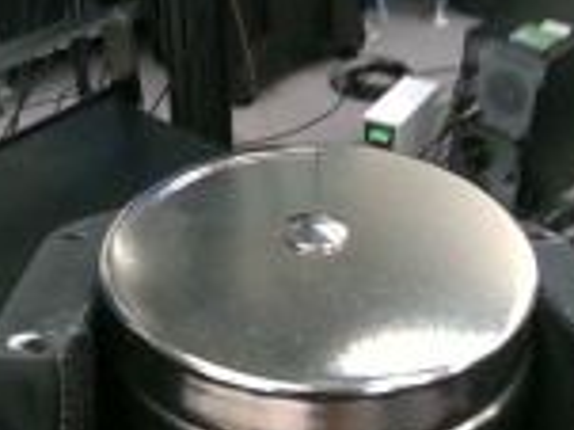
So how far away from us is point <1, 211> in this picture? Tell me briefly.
Along the camera's viewing axis, point <1, 211> is 24.4 cm out.
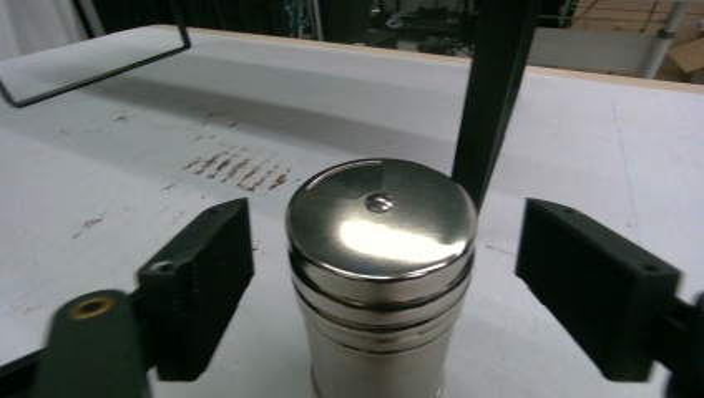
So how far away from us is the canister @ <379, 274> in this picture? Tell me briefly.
Along the camera's viewing axis, the canister @ <379, 274> is 6.3 cm out.
